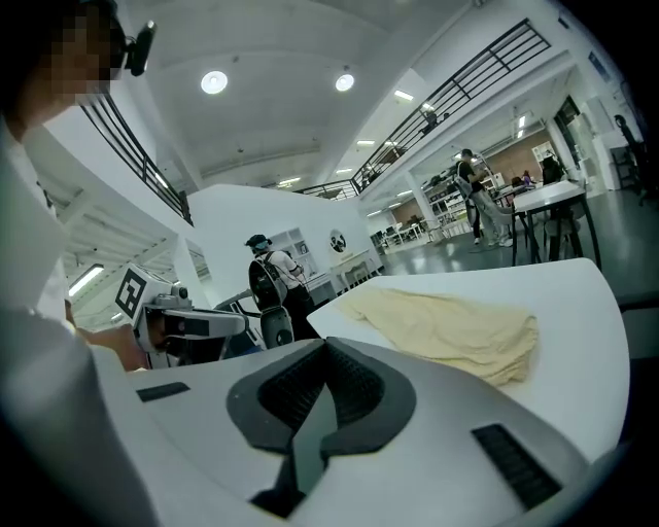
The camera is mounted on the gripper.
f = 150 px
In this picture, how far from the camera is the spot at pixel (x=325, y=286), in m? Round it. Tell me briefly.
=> Looks like 3.5 m.
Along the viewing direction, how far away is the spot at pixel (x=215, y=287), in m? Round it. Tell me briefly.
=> About 2.8 m.
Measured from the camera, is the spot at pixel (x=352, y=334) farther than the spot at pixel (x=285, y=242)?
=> no
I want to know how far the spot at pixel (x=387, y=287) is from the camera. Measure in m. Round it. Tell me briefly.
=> Maybe 0.8 m.
